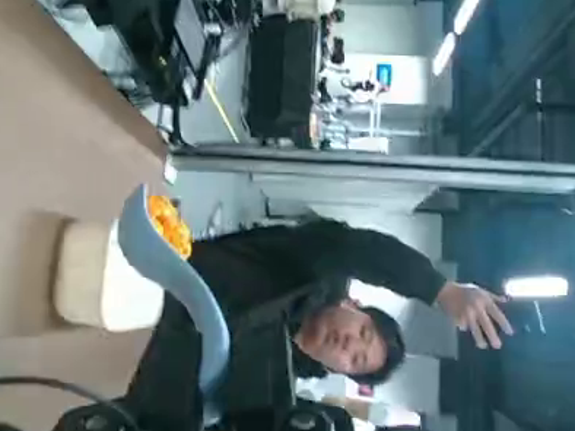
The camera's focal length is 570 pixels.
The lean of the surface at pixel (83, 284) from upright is 8 deg.
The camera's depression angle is 4 deg.
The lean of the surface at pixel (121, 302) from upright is 88 deg.
